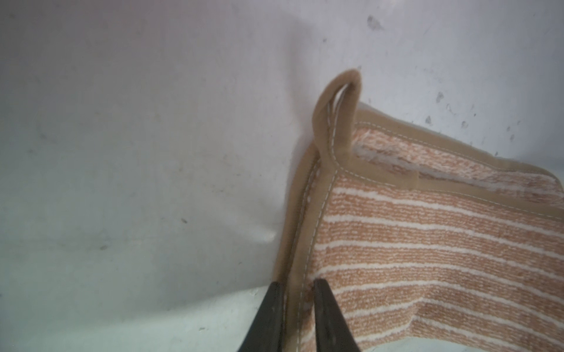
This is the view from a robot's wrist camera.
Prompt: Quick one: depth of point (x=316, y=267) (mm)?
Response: 97 millimeters

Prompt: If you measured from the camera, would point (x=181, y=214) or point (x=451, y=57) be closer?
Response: Point (x=181, y=214)

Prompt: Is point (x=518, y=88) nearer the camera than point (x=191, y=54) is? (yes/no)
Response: No

